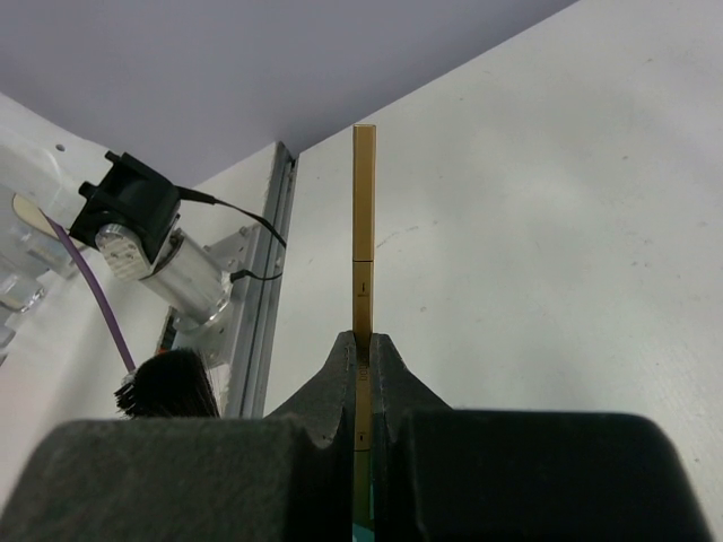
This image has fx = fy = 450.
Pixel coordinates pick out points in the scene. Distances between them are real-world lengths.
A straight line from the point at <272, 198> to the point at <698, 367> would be 0.487 meters long.
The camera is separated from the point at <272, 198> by 0.584 meters.
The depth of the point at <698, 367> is 0.224 meters.
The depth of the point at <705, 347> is 0.228 meters.
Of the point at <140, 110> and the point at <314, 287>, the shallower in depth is the point at <314, 287>.
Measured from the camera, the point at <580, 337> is 0.265 meters away.
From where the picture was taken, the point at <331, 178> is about 0.542 meters away.
